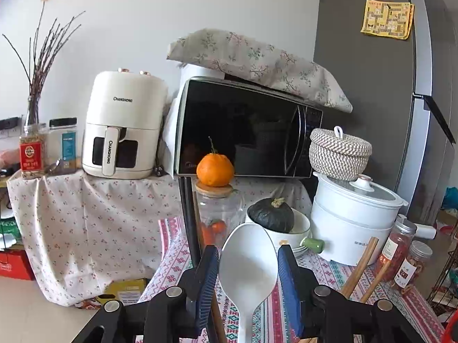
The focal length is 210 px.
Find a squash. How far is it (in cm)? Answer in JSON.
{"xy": [271, 213], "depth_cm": 44.4}
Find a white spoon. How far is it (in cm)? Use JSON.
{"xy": [248, 265], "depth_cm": 12.5}
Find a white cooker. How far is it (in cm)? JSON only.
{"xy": [358, 210], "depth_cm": 39.9}
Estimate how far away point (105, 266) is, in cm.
48.2
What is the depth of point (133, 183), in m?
0.511
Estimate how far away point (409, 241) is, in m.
0.360
